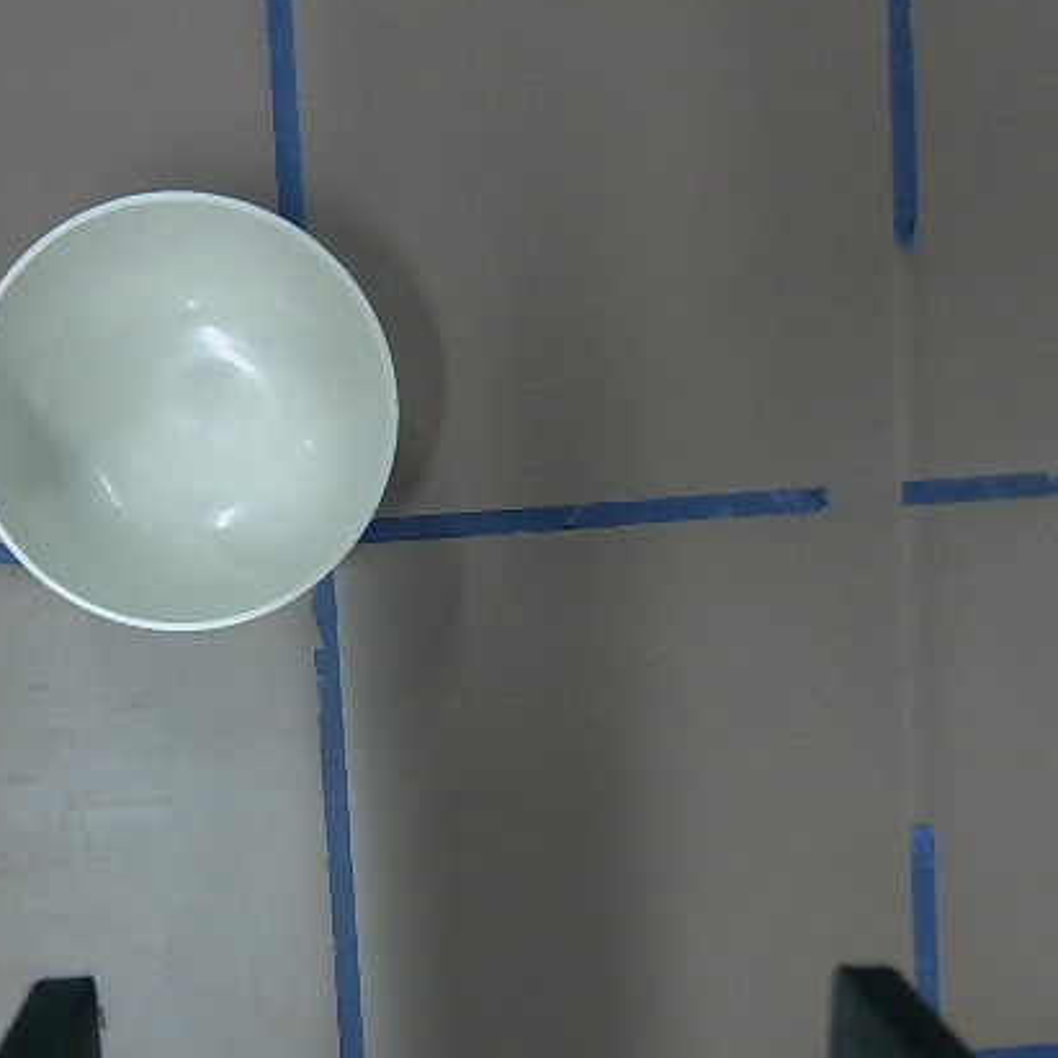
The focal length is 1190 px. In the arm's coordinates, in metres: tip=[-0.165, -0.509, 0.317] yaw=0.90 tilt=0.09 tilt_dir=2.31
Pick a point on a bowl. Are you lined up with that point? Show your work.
Bowl: pixel (178, 408)
Going straight down, the gripper lands at: (392, 689)
Error right in the image ≈ -0.082 m
Error up in the image ≈ 0.115 m
Image right, in the arm's axes = (cos(yaw), sin(yaw)) = (cos(0.90), sin(0.90)) = (0.622, 0.783)
Image up, in the arm's axes = (-sin(yaw), cos(yaw)) = (-0.783, 0.622)
Move = error right × image right + error up × image up = -0.082 × (0.622, 0.783) + 0.115 × (-0.783, 0.622) = (-0.141, 0.007) m
New position = tip + move = (-0.165, -0.509) + (-0.141, 0.007) = (-0.306, -0.502) m
Distance to move = √((-0.141)² + 0.007²) = 0.141 m
Lined up (within 0.02 m)? 0.141 ≥ 0.02, so no
